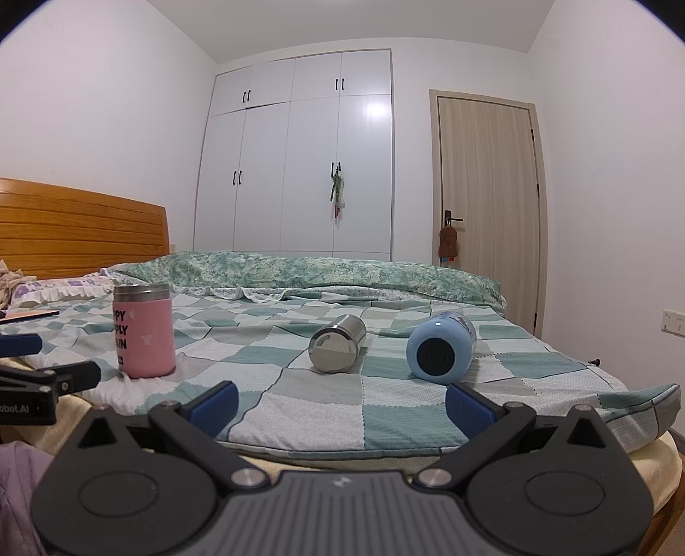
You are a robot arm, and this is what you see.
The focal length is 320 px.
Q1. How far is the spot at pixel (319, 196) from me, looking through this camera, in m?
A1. 2.35

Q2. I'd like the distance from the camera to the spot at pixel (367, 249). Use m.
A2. 2.33

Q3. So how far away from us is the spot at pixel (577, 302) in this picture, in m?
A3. 1.68

